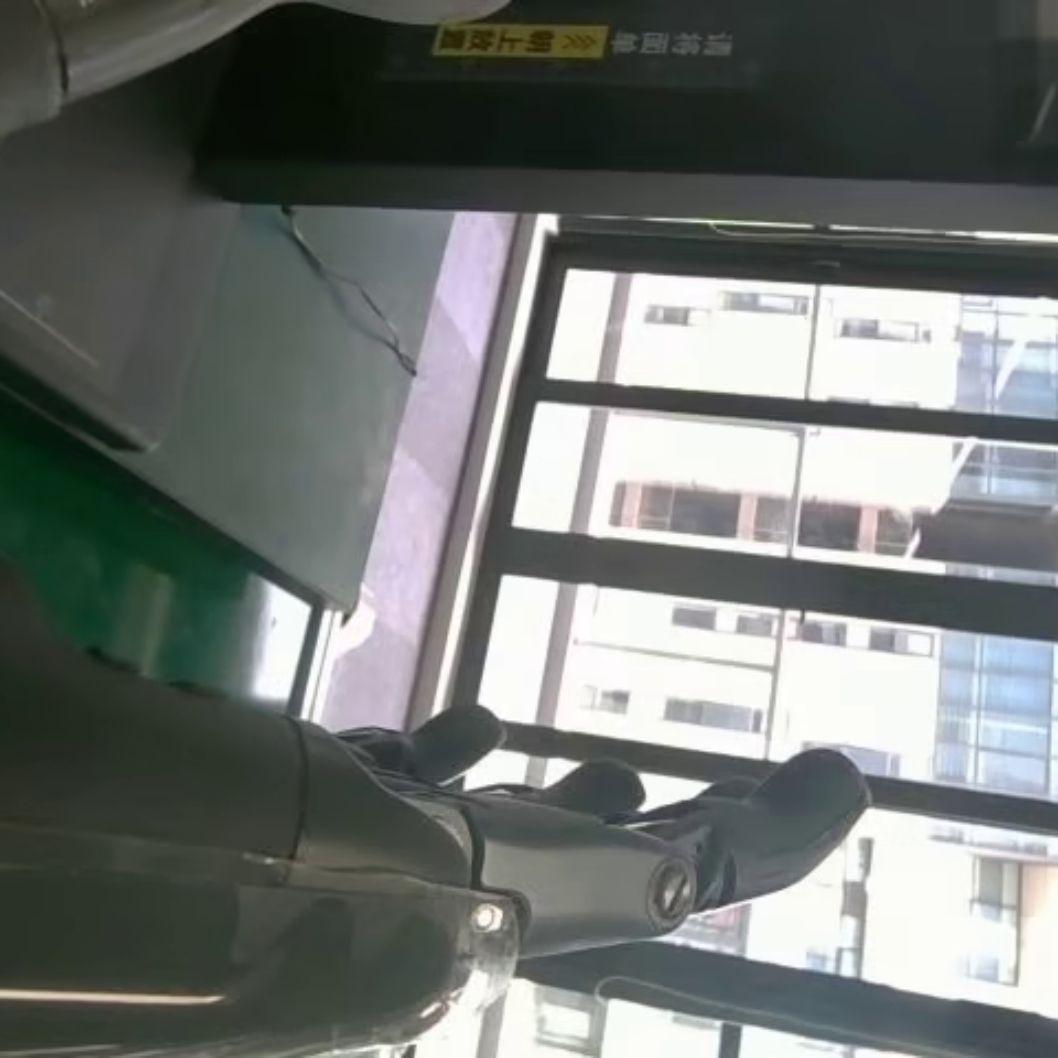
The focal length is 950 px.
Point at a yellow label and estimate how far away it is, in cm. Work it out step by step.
Position in the image: (560, 45)
Edges: (435, 39), (607, 43)
Span in pixels = sqrt((607 - 435)**2 + (43 - 39)**2) = 172 px
Physical span ~ 9.2 cm
Distance from the camera = focal length * physical span / span in pixels = 950 * 9.2 / 172 = 50.8 cm
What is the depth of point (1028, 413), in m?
3.114
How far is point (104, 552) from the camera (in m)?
0.556
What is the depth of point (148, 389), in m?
0.490
